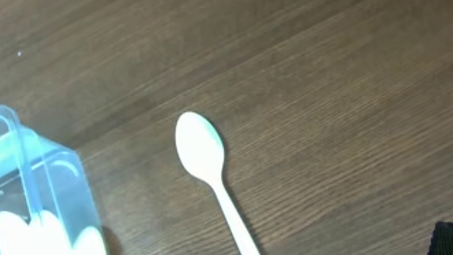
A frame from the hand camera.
Query: Is the gripper going to be short of the white spoon near (225, 206) even after moving 0.4 m in the direction it points? Reply YES or NO.
Result: NO
